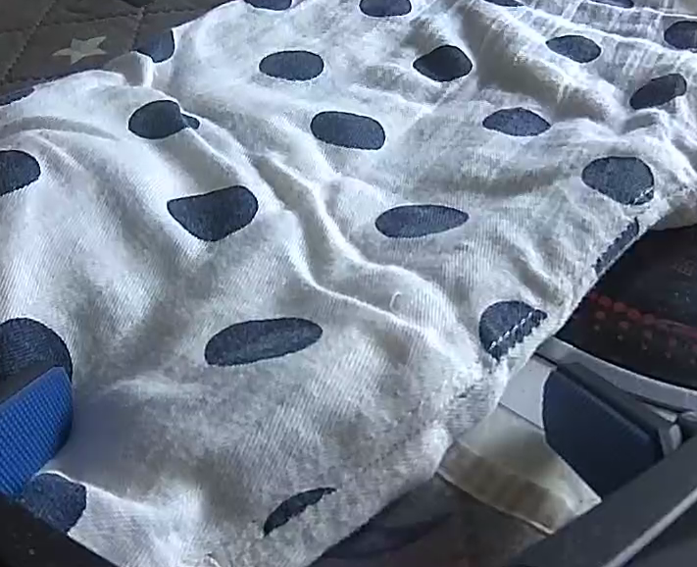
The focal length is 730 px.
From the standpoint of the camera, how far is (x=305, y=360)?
14.0 centimetres

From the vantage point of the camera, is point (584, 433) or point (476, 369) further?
point (476, 369)

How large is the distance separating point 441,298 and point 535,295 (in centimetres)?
2.4

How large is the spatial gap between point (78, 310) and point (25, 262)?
0.018 metres

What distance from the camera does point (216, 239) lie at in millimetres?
171

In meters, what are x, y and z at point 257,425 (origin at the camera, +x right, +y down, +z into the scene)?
(-0.016, 0.026, 0.130)

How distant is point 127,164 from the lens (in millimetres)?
182

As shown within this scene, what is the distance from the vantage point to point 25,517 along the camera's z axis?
7.0 cm

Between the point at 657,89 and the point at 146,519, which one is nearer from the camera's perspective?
the point at 146,519

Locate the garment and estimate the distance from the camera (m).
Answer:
[306, 157], 0.206 m

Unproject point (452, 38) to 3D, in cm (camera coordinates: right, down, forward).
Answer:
(4.1, -9.5, 27.3)

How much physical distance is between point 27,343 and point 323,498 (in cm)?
6.7

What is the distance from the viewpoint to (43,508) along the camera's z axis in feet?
0.349

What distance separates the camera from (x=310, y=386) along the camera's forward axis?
0.136 metres

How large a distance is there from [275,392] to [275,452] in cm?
1.2

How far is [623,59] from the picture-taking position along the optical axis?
0.840 feet

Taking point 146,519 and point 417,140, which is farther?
point 417,140

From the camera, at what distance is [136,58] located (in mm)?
232
